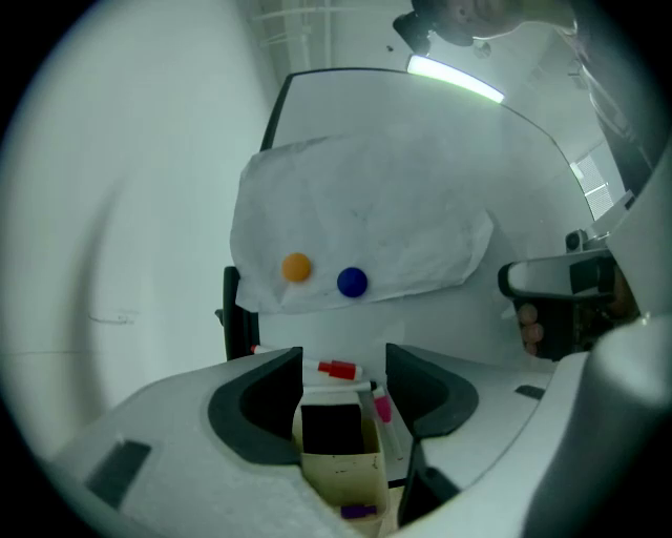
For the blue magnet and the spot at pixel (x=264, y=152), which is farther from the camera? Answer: spot at pixel (x=264, y=152)
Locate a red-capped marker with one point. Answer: (x=337, y=368)
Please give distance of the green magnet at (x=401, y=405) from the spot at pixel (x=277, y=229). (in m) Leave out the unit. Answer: Not in frame
